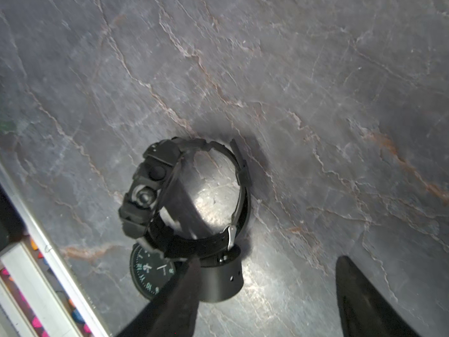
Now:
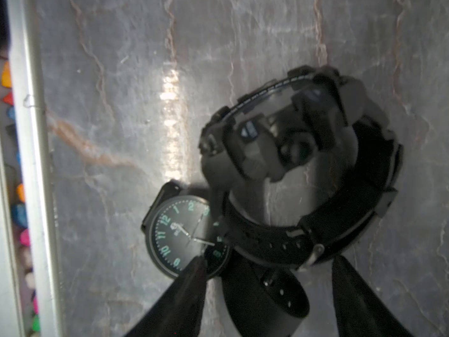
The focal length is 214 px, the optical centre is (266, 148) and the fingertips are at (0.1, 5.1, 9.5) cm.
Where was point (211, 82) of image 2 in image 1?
[125, 171]
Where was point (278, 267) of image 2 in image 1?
[221, 250]
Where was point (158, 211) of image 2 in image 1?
[133, 264]
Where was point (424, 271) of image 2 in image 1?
[325, 189]
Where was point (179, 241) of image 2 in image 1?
[152, 275]
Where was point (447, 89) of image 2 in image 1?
[255, 76]
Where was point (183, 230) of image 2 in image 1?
[149, 267]
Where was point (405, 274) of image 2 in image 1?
[313, 200]
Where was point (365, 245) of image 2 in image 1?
[273, 200]
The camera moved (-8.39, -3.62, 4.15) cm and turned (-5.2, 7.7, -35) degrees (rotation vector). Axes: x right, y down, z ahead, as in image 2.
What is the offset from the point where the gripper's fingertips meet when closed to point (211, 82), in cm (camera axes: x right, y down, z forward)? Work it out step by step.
Same point in image 1: (125, 171)
Lens distortion: small
With the camera's turn undone = (125, 171) rotated by (5.2, -7.7, 35) degrees = (99, 50)
Shift in x = 99 - 211 = -112 px
Pixels from centre = 99 - 266 = -167 px
Depth = (focal length · move right - pixels from centre · move ahead) / shift = (214 · (-8.39) - (-167) · 4.15) / (-112) = (-1795.46 - (-693.05)) / (-112) = -1102.41 / (-112) = 9.8 cm
Right of the camera ≈ -2.5 cm
Down from the camera ≈ -2.9 cm
From the fingertips = (right, down, depth) - fingertips = (-2.5, -2.9, 9.8) - (0.1, 5.1, 9.5) = (-2.6, -8.0, 0.3) cm
Between the fingers? no
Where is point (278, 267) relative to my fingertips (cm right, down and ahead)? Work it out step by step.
Same point in image 1: (221, 250)
Lens distortion: small
With the camera's turn undone = (221, 250) rotated by (5.2, -7.7, 35) degrees = (147, 180)
Shift in x = 147 - 278 = -131 px
Pixels from centre = 147 - 266 = -119 px
Depth = (focal length · move right - pixels from centre · move ahead) / shift = (214 · (-8.39) - (-119) · 4.15) / (-131) = (-1795.46 - (-493.85)) / (-131) = -1301.61 / (-131) = 9.9 cm
Right of the camera ≈ 0.6 cm
Down from the camera ≈ 5.1 cm
From the fingertips = (right, down, depth) - fingertips = (0.6, 5.1, 9.9) - (0.1, 5.1, 9.5) = (0.5, 0.0, 0.4) cm
Between the fingers? yes
